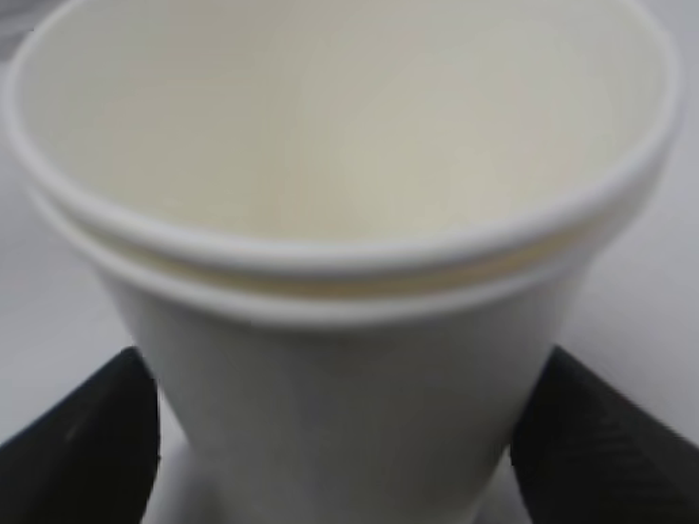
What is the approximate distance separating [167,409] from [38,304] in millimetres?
49

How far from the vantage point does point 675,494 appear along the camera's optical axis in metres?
0.075

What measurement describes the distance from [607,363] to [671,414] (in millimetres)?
16

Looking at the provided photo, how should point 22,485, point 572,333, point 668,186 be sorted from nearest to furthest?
1. point 22,485
2. point 572,333
3. point 668,186

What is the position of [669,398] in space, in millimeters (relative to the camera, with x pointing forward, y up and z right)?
(143, -29, 68)

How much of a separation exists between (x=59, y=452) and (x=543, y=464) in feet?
0.234

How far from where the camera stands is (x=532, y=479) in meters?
0.112

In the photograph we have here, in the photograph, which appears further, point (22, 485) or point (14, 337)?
point (14, 337)

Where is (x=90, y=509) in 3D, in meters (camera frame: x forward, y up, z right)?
(0.090, -0.033, -0.035)

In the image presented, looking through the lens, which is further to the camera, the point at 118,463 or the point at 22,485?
the point at 118,463

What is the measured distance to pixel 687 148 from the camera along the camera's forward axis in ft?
0.693

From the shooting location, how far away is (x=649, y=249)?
0.177m

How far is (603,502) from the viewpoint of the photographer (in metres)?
0.088

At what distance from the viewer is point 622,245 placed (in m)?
0.179

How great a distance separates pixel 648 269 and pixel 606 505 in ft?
0.324

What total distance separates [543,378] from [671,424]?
5.0 centimetres

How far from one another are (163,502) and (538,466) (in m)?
0.069

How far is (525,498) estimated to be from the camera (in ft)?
0.380

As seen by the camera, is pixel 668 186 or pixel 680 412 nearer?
pixel 680 412

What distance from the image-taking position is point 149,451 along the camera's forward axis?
115mm

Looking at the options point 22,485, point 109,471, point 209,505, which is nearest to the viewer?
point 22,485

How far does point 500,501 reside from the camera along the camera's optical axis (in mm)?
127

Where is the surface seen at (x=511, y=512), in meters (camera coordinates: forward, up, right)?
(0.126, -0.046, 0.030)
